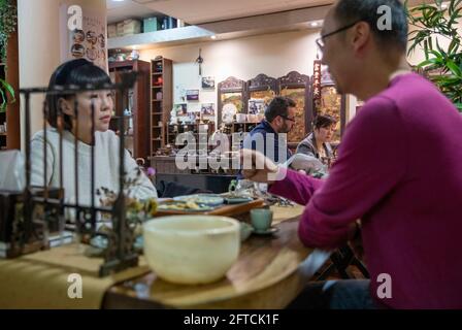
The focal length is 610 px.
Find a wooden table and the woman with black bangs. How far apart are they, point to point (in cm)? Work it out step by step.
Wooden table: pixel (241, 283), depth ≈ 142.6 cm
Woman with black bangs: pixel (84, 137), depth ≈ 229.9 cm
Difference across the image ≈ 68.7 cm
Depth difference = 229.9 - 142.6 = 87.3 cm
Total distance = √(difference across the image² + depth difference²) = √(68.7² + 87.3²) = 111.1 cm
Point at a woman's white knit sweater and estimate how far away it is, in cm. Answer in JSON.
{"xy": [84, 165], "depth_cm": 225.7}
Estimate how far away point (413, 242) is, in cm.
156.1
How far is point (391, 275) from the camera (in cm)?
159.4
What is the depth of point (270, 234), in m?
1.815
